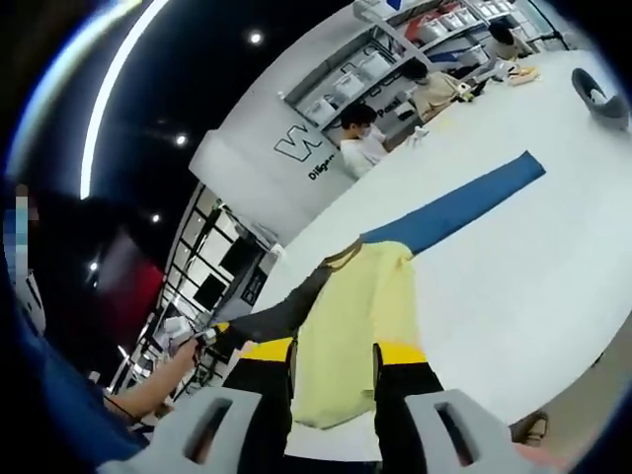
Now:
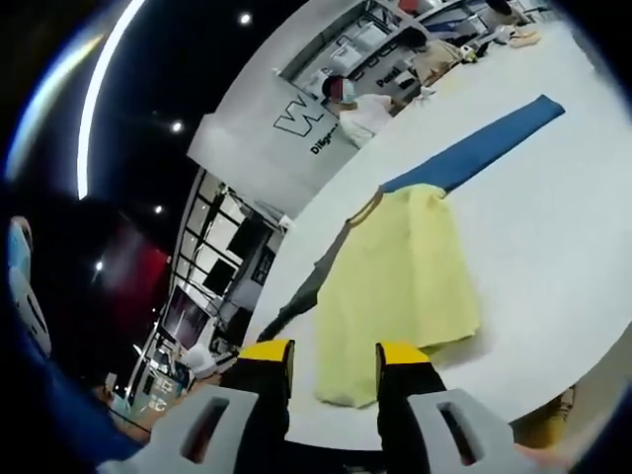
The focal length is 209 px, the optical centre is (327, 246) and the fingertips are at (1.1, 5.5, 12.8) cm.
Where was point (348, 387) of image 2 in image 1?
[316, 410]
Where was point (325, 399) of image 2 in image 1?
[296, 419]
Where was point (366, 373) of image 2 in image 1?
[331, 401]
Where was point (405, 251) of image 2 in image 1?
[370, 307]
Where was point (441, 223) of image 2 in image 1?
[404, 286]
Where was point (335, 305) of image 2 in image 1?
[311, 340]
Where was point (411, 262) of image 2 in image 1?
[372, 317]
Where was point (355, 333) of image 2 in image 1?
[325, 366]
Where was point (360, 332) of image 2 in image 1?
[329, 365]
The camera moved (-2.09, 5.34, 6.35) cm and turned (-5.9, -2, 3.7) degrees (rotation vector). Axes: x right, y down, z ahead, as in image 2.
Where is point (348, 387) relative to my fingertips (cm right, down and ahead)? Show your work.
Match in image 1: (316, 410)
Lens distortion: too large to triangulate
Depth by eye ≈ 20.2 cm
Right of the camera ≈ 2.4 cm
Down from the camera ≈ 16.5 cm
From the fingertips = (right, down, depth) − fingertips = (2.4, 16.5, 20.2) − (1.1, 5.5, 12.8) = (1.3, 11.0, 7.4) cm
Would closing now pinch that exact spot? no
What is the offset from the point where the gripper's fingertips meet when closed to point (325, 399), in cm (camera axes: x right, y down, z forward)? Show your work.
Match in image 1: (296, 419)
Lens distortion: too large to triangulate
Depth by eye ≈ 21.7 cm
Right of the camera ≈ -0.3 cm
Down from the camera ≈ 19.9 cm
From the fingertips = (right, down, depth) − fingertips = (-0.3, 19.9, 21.7) − (1.1, 5.5, 12.8) = (-1.4, 14.4, 8.9) cm
Would closing now pinch that exact spot? no
